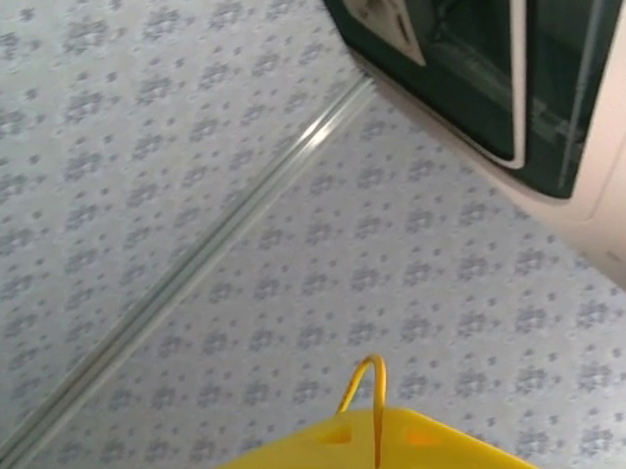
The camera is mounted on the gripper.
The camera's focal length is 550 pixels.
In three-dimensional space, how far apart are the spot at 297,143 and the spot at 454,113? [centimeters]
About 304.8 cm
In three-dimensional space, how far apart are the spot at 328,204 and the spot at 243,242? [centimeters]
About 16.7 cm
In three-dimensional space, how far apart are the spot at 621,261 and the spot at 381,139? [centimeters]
About 352.2 cm
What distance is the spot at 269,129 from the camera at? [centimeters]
About 90.4 cm
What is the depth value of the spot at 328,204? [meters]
About 0.942 m
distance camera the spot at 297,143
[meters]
About 0.965 m
